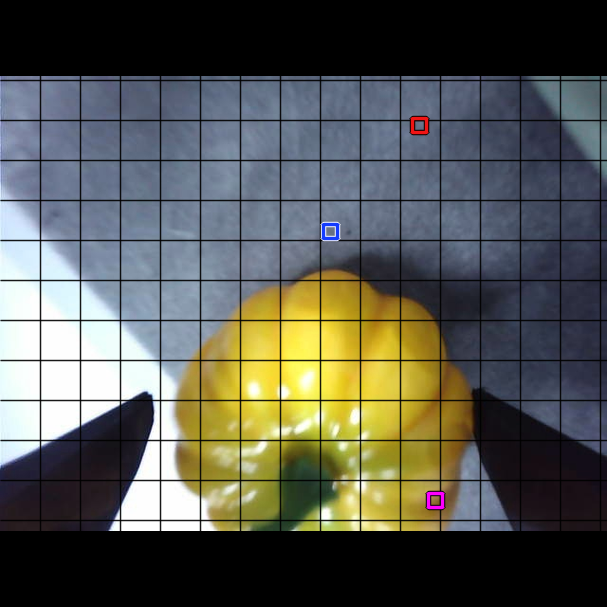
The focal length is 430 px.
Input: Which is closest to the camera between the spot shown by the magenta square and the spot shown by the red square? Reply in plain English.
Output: The spot shown by the magenta square is closer.
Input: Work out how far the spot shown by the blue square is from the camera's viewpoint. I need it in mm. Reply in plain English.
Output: 140mm or so.
